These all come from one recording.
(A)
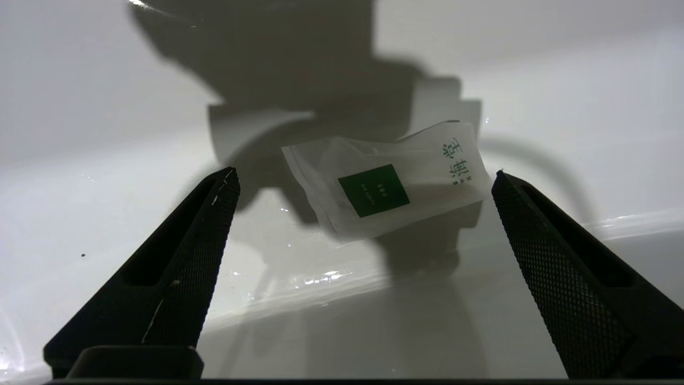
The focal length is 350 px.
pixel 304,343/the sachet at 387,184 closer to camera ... The sachet at 387,184.
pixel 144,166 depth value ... 17.5 centimeters.
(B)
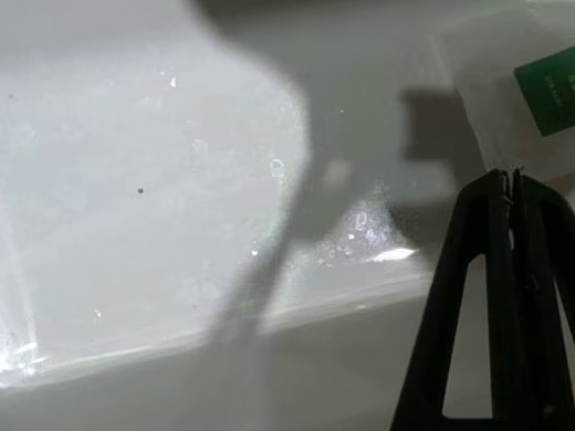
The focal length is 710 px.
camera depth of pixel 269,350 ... 28.9 centimeters.
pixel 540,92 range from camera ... 24.0 centimeters.
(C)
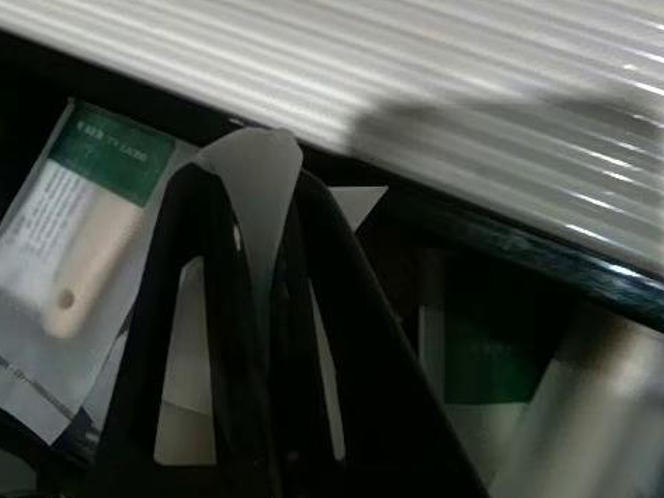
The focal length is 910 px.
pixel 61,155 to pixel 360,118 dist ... 8.7 centimeters.
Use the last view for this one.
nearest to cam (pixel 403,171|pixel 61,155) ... Pixel 403,171.
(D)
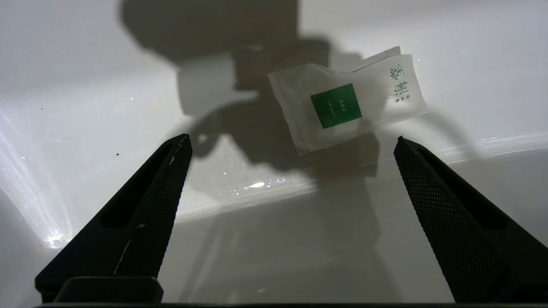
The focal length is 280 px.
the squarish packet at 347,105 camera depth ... 18.6 centimeters.
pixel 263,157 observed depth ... 21.7 centimeters.
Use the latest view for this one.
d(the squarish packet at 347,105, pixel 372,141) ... 4.7 centimeters.
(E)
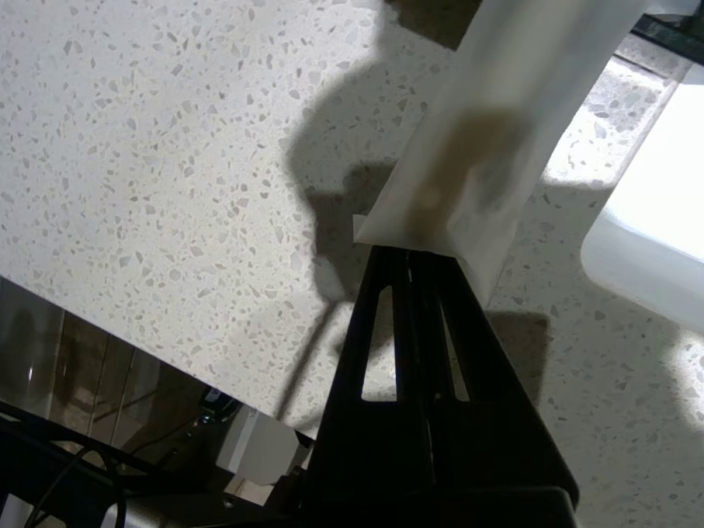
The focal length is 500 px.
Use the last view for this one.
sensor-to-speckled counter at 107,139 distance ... 22.7 centimeters.
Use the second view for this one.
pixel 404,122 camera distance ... 26.8 centimeters.
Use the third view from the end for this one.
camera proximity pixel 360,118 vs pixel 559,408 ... Pixel 360,118.
